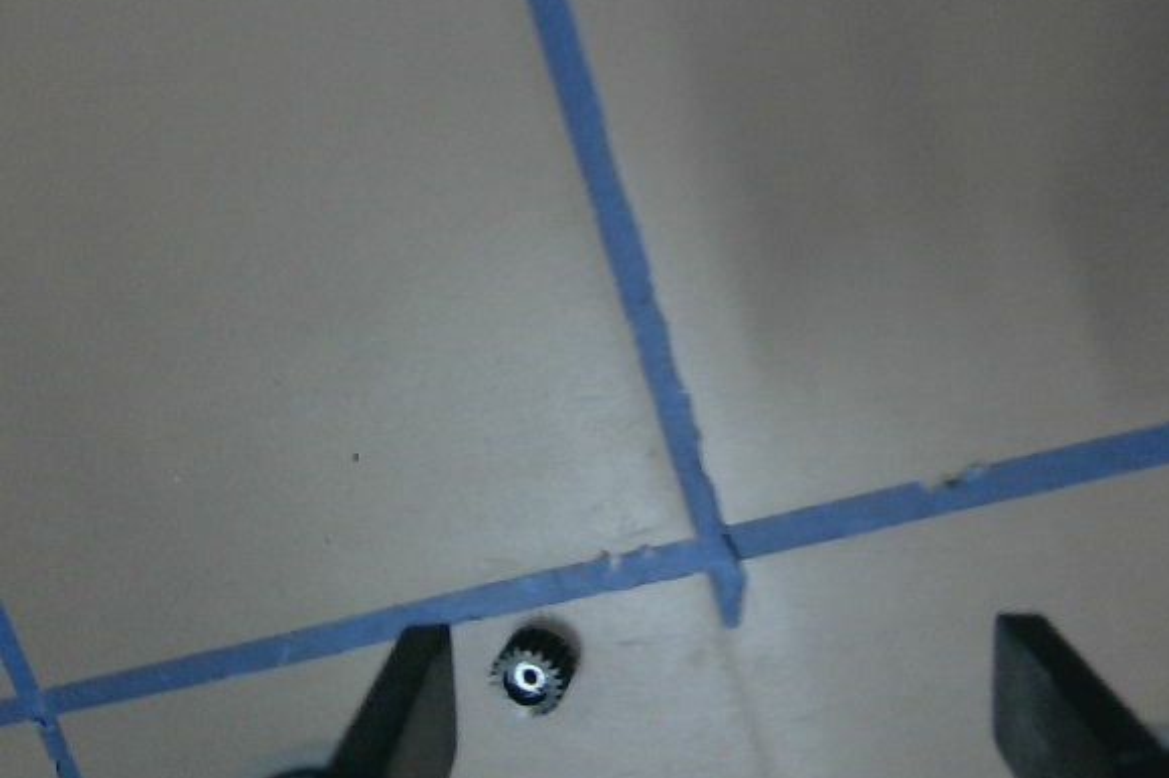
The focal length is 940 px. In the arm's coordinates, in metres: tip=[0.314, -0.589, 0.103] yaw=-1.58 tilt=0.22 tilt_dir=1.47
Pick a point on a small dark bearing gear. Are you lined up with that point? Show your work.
Small dark bearing gear: at (535, 666)
Where the gripper would land: (777, 475)
Error right in the picture ≈ -0.075 m
Error up in the picture ≈ -0.064 m
Picture right, in the arm's axes = (cos(yaw), sin(yaw)) = (cos(-1.58), sin(-1.58)) = (-0.009, -1.000)
Picture up, in the arm's axes = (-sin(yaw), cos(yaw)) = (1.000, -0.009)
Move = error right × picture right + error up × picture up = -0.075 × (-0.009, -1.000) + (-0.064) × (1.000, -0.009) = (-0.063, 0.076) m
New position = tip + move = (0.314, -0.589) + (-0.063, 0.076) = (0.251, -0.513) m
Distance to move = √((-0.063)² + 0.076²) = 0.099 m
Lined up (within 0.02 m)? 0.099 ≥ 0.02, so no
